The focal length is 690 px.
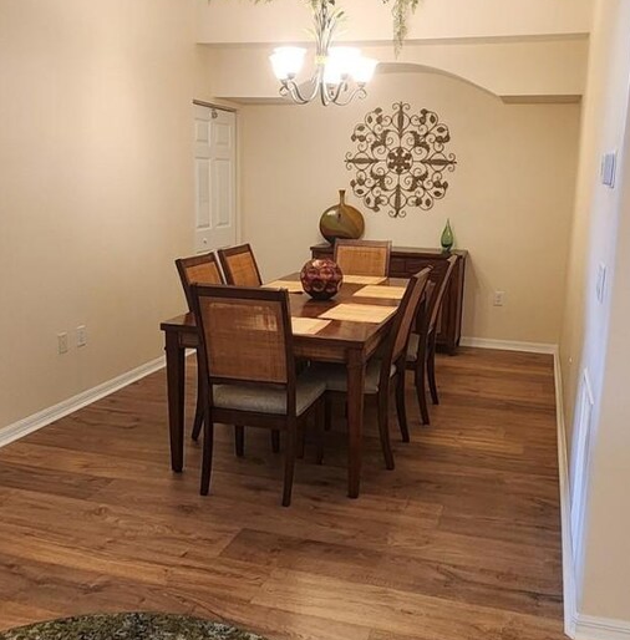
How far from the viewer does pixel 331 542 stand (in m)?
2.61

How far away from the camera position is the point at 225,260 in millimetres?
3934

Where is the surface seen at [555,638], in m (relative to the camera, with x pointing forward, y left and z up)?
(2.07, -0.73, -0.96)

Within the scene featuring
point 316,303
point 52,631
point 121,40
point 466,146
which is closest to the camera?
point 52,631

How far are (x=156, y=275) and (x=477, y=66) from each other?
265 cm

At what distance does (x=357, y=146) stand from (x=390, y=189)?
44cm

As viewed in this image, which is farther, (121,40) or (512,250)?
(512,250)

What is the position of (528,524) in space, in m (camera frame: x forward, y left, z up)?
(2.74, -0.86, -0.82)

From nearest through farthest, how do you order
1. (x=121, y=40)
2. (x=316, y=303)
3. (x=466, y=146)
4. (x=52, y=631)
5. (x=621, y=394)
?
(x=52, y=631) < (x=621, y=394) < (x=316, y=303) < (x=121, y=40) < (x=466, y=146)

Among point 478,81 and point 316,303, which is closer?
point 316,303

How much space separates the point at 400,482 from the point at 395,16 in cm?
318

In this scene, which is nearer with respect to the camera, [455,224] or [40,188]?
[40,188]

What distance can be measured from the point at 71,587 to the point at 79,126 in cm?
257

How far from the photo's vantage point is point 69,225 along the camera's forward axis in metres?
3.88

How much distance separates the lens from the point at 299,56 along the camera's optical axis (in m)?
3.44

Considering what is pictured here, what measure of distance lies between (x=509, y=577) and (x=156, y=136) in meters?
3.58

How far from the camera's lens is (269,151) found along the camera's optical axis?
5842 millimetres

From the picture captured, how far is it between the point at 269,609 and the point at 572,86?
152 inches

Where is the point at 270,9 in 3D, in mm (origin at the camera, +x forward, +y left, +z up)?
(4877, 314, 2212)

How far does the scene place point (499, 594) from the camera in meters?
2.29

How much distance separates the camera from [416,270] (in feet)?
17.0

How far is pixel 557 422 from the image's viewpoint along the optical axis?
12.7 feet

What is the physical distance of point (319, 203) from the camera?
5783mm
